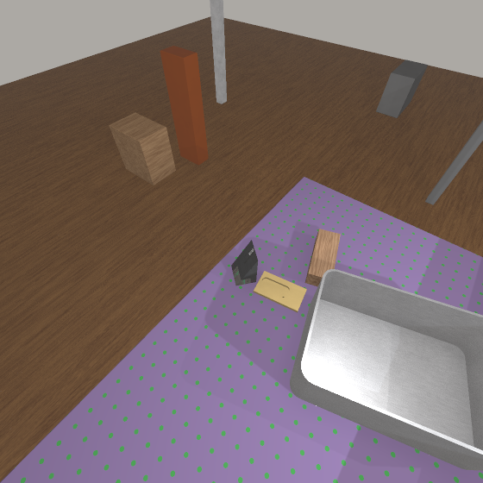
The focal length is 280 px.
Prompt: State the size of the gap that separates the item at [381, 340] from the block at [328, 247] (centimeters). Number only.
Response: 2.9

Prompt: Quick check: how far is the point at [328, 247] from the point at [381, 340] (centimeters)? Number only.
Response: 24.0

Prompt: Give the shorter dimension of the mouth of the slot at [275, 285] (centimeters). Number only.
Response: 2.1

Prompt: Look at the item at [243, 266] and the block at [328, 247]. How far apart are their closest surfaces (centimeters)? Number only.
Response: 12.3

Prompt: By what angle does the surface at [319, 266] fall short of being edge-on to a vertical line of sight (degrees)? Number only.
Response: 90

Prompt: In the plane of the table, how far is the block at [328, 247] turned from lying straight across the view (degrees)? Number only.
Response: 70

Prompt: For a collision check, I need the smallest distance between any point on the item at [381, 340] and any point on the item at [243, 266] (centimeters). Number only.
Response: 14.0

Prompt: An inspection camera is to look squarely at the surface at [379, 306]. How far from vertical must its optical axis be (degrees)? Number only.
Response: 90

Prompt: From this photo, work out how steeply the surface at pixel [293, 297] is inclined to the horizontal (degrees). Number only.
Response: 0

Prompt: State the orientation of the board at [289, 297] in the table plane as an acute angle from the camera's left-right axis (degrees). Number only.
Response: 28

